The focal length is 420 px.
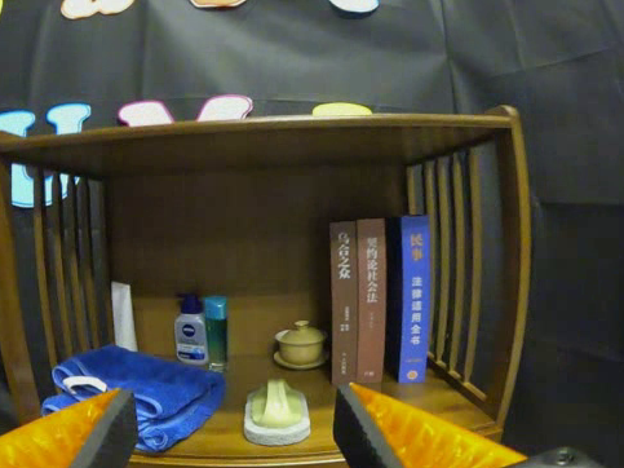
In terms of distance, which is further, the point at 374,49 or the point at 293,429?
the point at 374,49

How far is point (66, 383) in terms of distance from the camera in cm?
40.5

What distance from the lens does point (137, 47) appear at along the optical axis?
1036 millimetres

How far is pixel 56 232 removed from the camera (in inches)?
19.49

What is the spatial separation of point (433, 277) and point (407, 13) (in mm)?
1062

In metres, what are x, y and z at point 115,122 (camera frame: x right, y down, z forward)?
(-0.523, -0.351, 1.022)

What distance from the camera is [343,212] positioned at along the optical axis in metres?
0.743

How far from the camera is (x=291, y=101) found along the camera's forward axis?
3.672ft

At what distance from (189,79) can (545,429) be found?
1.448m

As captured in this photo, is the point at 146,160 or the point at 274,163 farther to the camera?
the point at 274,163

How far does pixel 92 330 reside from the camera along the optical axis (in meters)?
0.591

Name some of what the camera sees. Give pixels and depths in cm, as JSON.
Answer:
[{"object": "saucer", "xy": [300, 344], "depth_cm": 63.4}, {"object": "wooden cabinet", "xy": [252, 259], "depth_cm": 72.7}, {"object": "teal container", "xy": [216, 330], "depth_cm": 65.4}, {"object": "scrub brush", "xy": [277, 414], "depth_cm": 42.1}]

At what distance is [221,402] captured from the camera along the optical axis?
0.514 meters

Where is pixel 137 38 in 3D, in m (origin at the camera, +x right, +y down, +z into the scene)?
(-0.485, -0.662, 1.036)

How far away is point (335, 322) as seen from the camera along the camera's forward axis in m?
0.562

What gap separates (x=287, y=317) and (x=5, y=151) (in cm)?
54.4

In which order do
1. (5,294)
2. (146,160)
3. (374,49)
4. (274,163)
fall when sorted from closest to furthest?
(5,294) < (146,160) < (274,163) < (374,49)

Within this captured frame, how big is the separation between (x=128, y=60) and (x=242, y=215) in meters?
0.729
